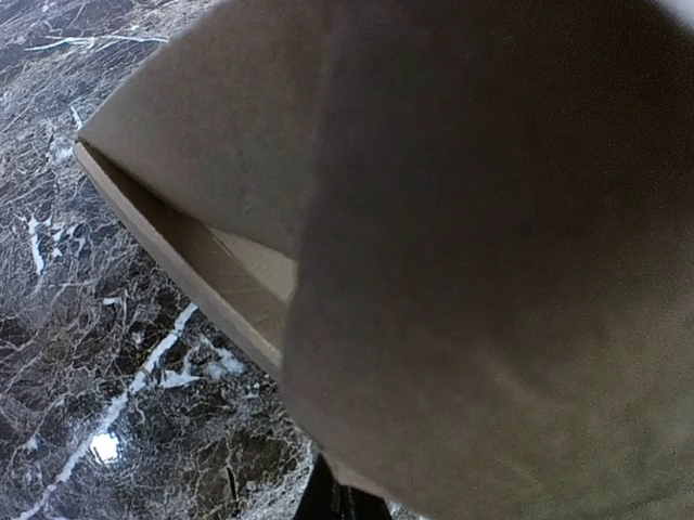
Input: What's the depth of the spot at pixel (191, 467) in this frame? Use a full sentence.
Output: The camera sees the spot at pixel (191, 467) at a depth of 153 millimetres.
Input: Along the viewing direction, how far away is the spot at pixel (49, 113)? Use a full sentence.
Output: The depth of the spot at pixel (49, 113) is 202 millimetres.
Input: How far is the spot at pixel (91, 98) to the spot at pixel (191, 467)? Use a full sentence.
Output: A string stretched from the spot at pixel (91, 98) to the spot at pixel (191, 467) would measure 253 millimetres.
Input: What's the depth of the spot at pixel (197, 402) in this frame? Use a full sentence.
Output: Seen from the camera, the spot at pixel (197, 402) lies at a depth of 166 millimetres.
